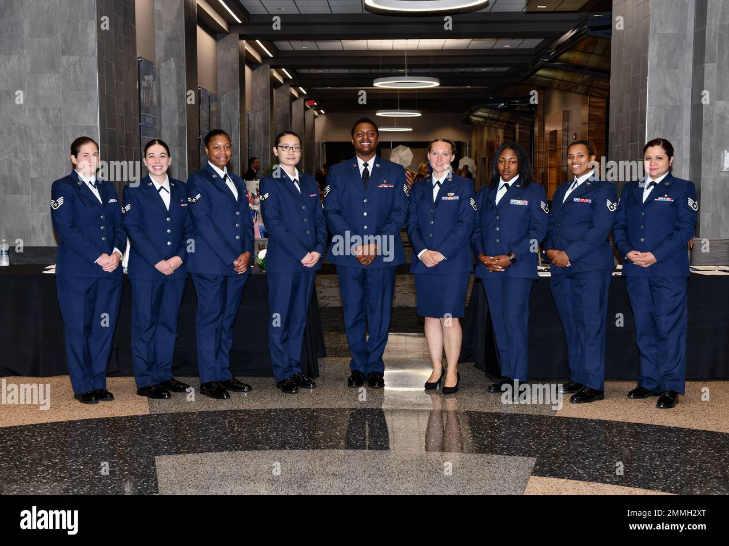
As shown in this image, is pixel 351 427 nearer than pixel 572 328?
Yes

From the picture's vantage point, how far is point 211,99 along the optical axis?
14.3m

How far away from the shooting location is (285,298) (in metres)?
5.00

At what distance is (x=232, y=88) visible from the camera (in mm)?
15596

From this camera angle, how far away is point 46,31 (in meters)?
7.15

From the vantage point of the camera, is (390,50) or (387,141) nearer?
(390,50)

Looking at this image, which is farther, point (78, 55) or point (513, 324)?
point (78, 55)

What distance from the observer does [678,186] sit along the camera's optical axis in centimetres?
471

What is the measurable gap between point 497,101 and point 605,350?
16.8m

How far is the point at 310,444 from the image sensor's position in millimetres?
3929

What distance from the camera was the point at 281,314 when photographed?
197 inches

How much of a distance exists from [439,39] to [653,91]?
397 inches

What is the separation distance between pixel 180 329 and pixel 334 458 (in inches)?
82.7

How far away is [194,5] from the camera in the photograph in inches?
459

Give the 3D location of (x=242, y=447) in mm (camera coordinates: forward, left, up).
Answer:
(3887, 633, -908)

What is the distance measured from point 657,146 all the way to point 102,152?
206 inches

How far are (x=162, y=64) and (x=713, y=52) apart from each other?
776cm

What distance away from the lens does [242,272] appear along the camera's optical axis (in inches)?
194

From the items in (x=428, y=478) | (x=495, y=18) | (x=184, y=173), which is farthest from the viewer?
(x=495, y=18)

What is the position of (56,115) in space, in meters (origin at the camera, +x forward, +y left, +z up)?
(7.24, 2.98, 1.53)

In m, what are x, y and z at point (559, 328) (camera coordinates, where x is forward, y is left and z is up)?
(5.33, -1.39, -0.39)

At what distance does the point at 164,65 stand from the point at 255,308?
708 centimetres

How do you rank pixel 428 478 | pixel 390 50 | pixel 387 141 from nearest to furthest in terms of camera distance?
pixel 428 478 < pixel 390 50 < pixel 387 141
